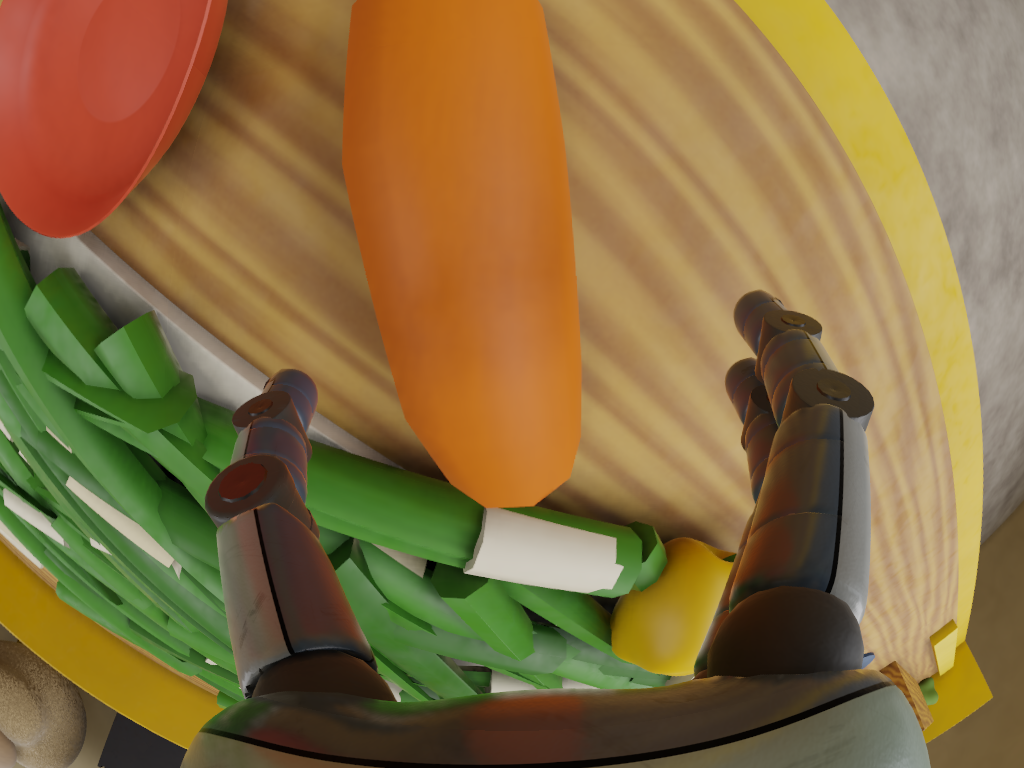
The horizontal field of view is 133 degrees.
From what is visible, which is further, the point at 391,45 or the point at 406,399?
the point at 406,399

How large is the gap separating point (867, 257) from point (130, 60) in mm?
548

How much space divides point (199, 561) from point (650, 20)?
0.509 metres

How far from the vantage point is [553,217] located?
0.489ft

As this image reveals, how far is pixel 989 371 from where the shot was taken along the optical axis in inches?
50.05

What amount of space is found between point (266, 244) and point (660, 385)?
0.285 metres

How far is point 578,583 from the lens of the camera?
304mm

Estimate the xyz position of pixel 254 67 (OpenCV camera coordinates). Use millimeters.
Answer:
(-156, -191, 186)

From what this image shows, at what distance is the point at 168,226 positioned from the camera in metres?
0.233

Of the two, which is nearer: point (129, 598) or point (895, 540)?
point (129, 598)

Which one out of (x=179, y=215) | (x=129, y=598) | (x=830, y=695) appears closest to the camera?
(x=830, y=695)

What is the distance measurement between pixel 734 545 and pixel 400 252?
0.431 m

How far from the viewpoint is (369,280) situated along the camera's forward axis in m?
0.162

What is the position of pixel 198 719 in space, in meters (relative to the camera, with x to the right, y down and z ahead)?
(-0.826, 0.884, 0.711)

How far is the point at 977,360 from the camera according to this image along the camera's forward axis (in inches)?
48.90

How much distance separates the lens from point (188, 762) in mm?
25

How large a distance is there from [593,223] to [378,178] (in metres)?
0.149

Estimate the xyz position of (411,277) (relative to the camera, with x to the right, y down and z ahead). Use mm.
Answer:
(-34, -36, 145)

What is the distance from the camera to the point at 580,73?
19.9 centimetres

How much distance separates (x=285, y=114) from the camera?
0.672 ft

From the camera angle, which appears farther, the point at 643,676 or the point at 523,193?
the point at 643,676

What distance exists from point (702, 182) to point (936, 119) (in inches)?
63.30

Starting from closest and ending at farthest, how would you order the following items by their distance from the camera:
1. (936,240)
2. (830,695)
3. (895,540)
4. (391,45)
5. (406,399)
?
1. (830,695)
2. (391,45)
3. (406,399)
4. (936,240)
5. (895,540)
